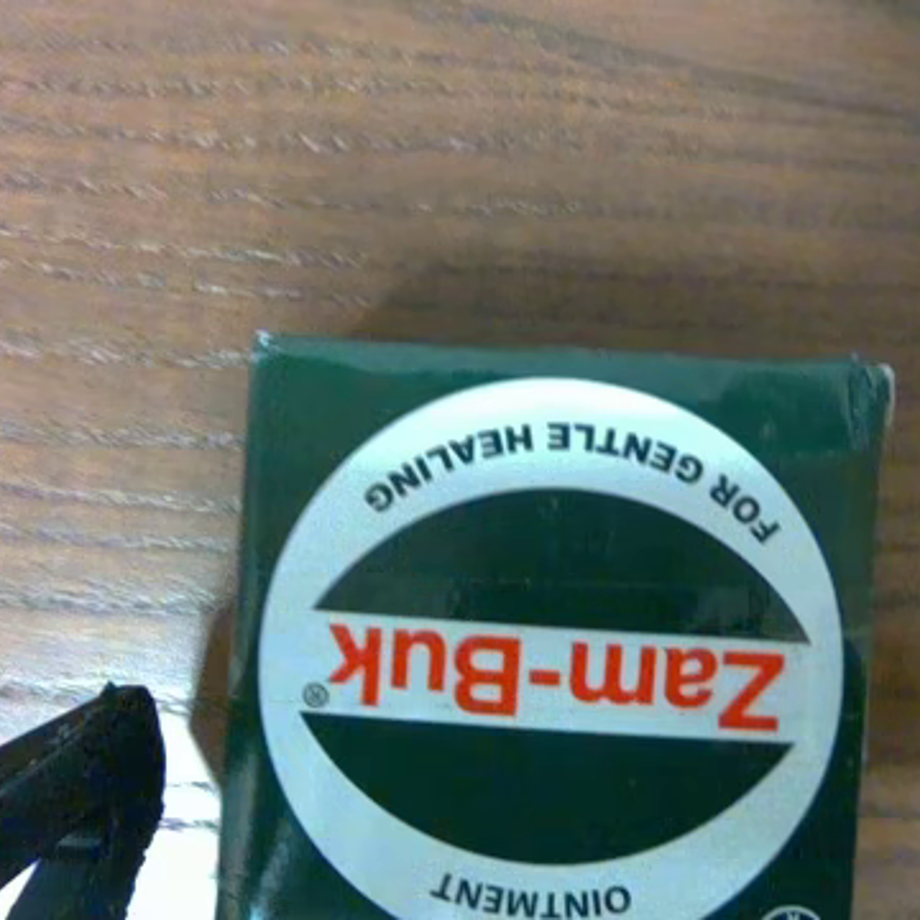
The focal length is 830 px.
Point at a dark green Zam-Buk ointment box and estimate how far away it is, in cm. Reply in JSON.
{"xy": [555, 624], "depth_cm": 7.8}
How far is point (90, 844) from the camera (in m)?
0.08
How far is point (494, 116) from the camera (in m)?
0.11
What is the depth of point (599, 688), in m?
0.08
